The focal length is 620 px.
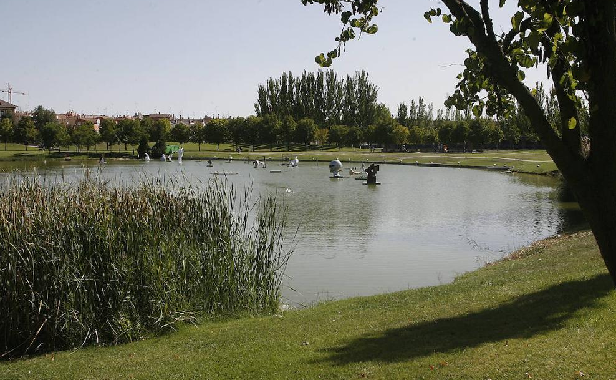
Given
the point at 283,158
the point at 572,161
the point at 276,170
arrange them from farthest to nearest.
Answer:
the point at 283,158 > the point at 276,170 > the point at 572,161

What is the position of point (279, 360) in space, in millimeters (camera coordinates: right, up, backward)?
(-338, -2029, -7307)

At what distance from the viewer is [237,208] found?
23413mm

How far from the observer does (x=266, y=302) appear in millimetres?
11726

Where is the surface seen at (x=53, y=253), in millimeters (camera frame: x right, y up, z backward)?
(-3760, -939, -9035)

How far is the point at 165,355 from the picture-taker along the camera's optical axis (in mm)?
8022

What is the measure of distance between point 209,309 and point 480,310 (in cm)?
465

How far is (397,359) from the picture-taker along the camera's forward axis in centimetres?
695

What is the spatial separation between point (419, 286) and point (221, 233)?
5256 millimetres

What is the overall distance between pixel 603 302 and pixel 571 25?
15.9ft

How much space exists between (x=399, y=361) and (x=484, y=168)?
179 ft

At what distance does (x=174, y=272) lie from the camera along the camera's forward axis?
1042 cm

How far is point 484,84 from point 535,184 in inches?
1478

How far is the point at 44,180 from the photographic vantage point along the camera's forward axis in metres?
10.5

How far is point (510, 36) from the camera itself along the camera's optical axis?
5.40 m

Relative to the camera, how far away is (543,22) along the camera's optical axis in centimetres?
436

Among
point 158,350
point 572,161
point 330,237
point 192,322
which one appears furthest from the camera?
point 330,237

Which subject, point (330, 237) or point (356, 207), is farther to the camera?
point (356, 207)

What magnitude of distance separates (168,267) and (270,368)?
370 cm

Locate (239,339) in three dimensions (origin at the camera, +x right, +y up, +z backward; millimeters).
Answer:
(-972, -2102, -8668)

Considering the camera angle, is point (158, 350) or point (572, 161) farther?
point (158, 350)

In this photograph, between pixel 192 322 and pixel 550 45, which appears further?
pixel 192 322

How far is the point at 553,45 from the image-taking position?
15.7 ft
